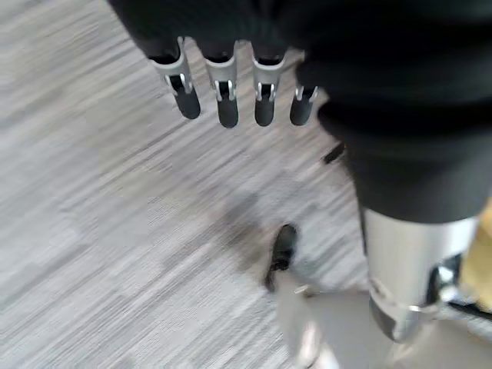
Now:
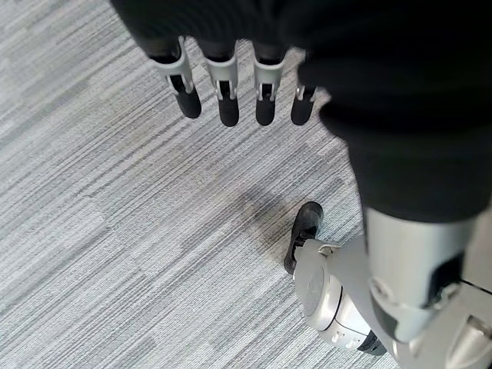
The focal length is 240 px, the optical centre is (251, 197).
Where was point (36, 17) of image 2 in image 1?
[9, 15]
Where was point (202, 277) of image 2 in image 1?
[183, 296]
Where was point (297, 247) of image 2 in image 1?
[276, 270]
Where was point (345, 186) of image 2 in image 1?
[320, 211]
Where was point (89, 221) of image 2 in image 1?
[64, 237]
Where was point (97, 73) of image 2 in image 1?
[75, 82]
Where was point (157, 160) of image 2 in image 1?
[139, 177]
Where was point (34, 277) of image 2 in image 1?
[4, 295]
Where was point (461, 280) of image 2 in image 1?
moved
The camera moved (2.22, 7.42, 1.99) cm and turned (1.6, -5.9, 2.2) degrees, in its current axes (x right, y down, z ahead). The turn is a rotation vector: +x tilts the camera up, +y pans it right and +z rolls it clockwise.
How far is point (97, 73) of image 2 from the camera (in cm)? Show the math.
Same point in image 1: (75, 82)
Lens distortion: small
Without the rotation = (75, 82) rotated by (-1.6, 5.9, -2.2) degrees = (109, 103)
Shift in y = 103 - 73 = 30 px
Pixels from centre = 103 - 197 = -94 px
Depth = (focal length × move down - pixels from centre × move ahead) / shift = (240 × 7.42 - (-94) × 1.99) / 30 = (1780.8 - (-187.06)) / 30 = 1967.86 / 30 = 65.6 cm
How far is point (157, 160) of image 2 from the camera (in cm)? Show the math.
Same point in image 1: (139, 177)
Lens distortion: small
Without the rotation = (139, 177) rotated by (-1.6, 5.9, -2.2) degrees = (167, 188)
Shift in y = 188 - 160 = 28 px
Pixels from centre = 188 - 197 = -9 px
Depth = (focal length × move down - pixels from centre × move ahead) / shift = (240 × 7.42 - (-9) × 1.99) / 28 = (1780.8 - (-17.91)) / 28 = 1798.71 / 28 = 64.2 cm
